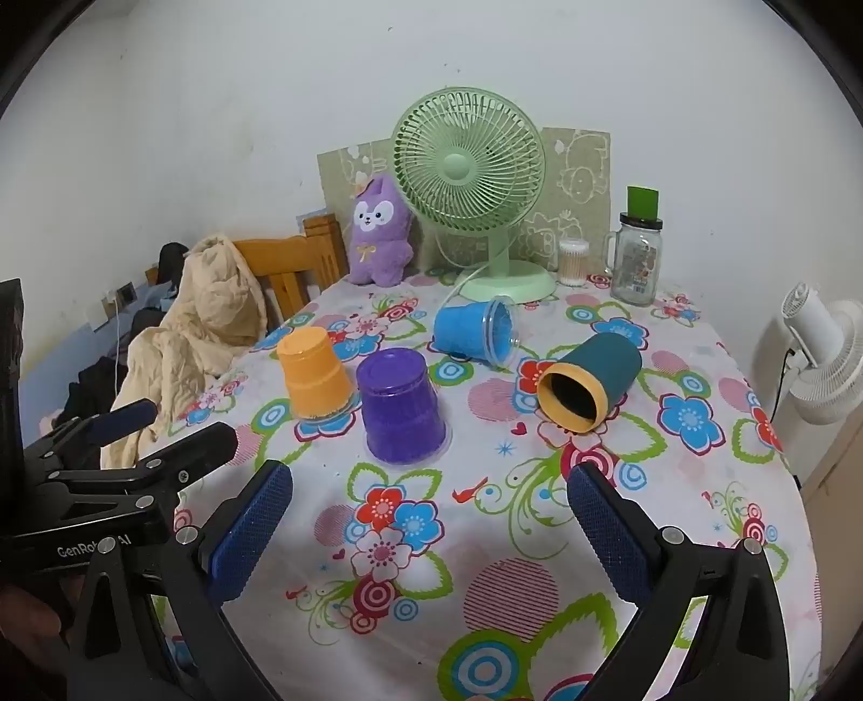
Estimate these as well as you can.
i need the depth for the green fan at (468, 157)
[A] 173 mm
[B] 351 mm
B
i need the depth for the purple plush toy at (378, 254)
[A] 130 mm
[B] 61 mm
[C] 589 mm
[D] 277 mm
C
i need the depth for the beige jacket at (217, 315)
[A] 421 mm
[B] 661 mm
B
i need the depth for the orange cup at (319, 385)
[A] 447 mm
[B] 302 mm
B
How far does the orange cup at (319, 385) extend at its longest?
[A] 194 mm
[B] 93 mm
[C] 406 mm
B
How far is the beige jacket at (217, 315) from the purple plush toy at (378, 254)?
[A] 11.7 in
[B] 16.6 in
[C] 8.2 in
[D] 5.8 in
B
